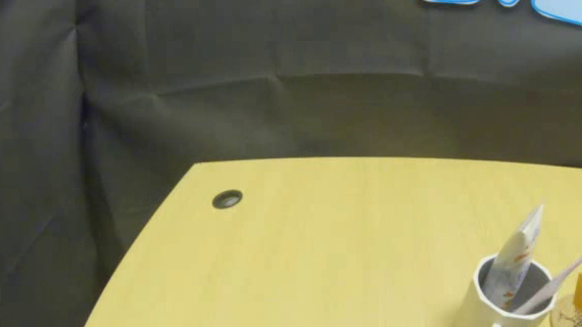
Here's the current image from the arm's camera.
1. How far is the white cup at pixel (x=481, y=321) to the wooden desktop at pixel (x=297, y=270)? Use m. Roughly is fine. Tell me briefly.
Straight line: 0.25 m.
2. Estimate the camera's range to the surface at (x=138, y=232). Use m. Roughly is fine. Tell me briefly.
Approximately 0.95 m.
3. Give the 3D distance separating the surface at (x=424, y=217) and the surface at (x=419, y=287). Use m. Roughly is fine. Tell me briefly.
About 0.16 m.
4. What's the camera's distance to the wooden desktop at pixel (x=297, y=270)? Use m. Roughly is fine. Tell me briefly.
Close to 0.41 m.
